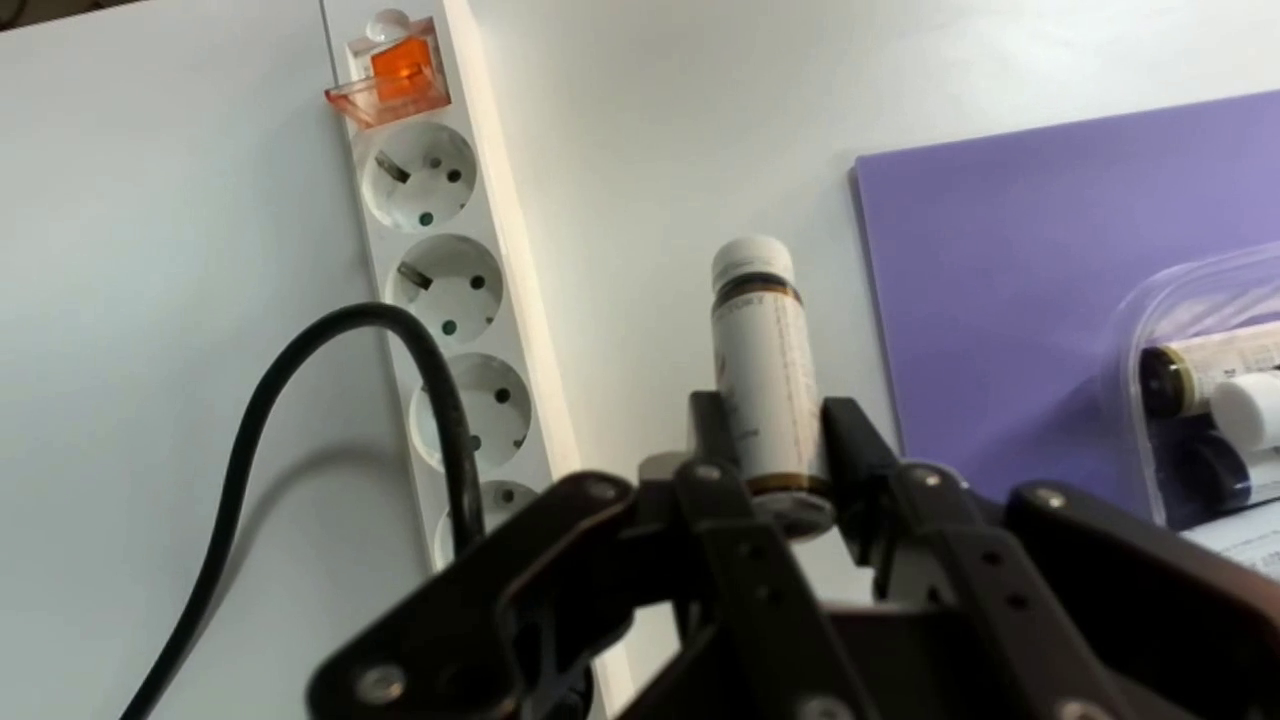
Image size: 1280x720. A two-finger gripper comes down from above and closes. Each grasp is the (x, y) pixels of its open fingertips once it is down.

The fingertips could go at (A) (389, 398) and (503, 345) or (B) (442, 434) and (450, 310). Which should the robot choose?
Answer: A

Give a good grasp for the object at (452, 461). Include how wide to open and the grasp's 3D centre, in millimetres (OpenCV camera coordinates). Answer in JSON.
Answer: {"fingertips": [[357, 401], [527, 328]], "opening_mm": 50, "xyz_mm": [-54, 0, 197]}

